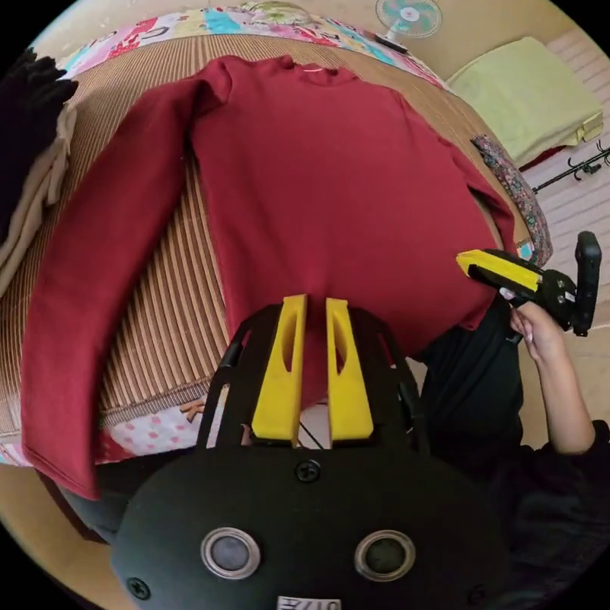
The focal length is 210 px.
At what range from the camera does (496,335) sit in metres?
0.304

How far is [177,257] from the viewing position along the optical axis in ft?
0.548

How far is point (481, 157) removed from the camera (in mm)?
476

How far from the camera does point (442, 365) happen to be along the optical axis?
0.376 meters

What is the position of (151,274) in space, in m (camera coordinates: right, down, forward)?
(-0.134, -0.026, 0.158)

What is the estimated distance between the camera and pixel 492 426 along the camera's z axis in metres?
0.249

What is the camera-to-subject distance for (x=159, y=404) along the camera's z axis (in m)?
0.140

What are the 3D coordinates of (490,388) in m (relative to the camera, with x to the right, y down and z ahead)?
(0.331, 0.153, 0.280)

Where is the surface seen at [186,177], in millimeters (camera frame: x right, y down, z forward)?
(-125, -131, 181)

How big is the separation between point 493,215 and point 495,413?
434 mm

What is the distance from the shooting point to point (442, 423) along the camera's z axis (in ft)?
1.089

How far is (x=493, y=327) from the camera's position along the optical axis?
1.031 feet

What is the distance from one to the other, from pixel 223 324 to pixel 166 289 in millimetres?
60

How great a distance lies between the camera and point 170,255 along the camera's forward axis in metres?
0.166

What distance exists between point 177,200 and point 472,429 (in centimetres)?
54.7

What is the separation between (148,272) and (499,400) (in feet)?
1.728
